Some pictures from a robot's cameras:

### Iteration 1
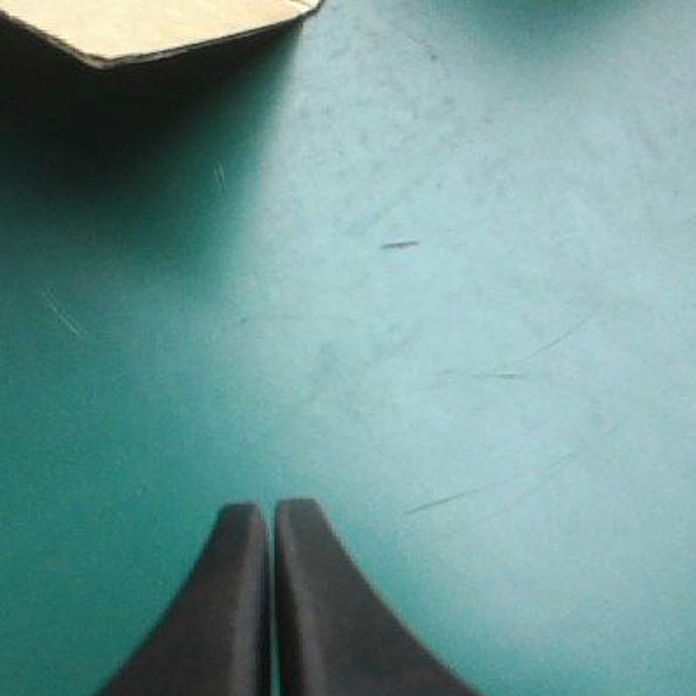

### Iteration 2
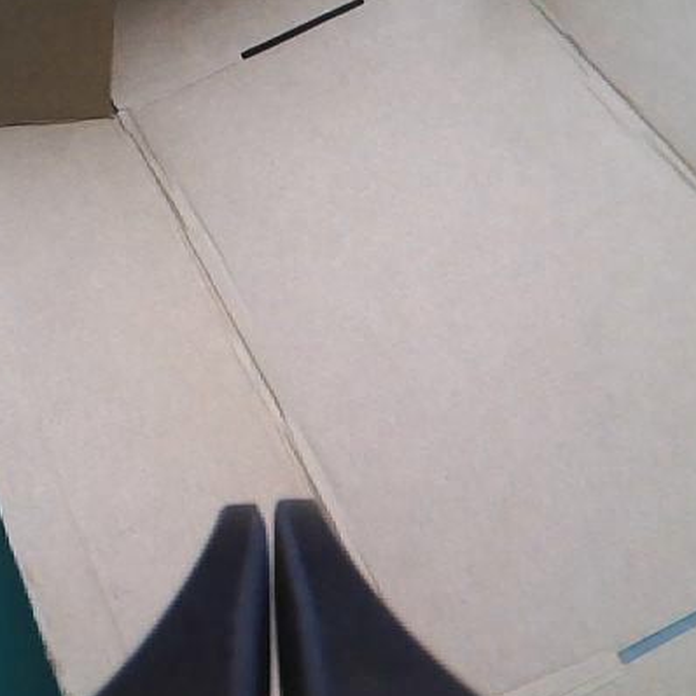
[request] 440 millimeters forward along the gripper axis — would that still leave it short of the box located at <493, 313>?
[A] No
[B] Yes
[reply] [A] No
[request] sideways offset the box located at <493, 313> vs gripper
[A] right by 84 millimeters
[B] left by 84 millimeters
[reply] [A] right by 84 millimeters
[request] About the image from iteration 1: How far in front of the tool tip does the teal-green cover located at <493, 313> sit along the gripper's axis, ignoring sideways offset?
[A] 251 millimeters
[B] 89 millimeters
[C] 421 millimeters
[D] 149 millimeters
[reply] [B] 89 millimeters
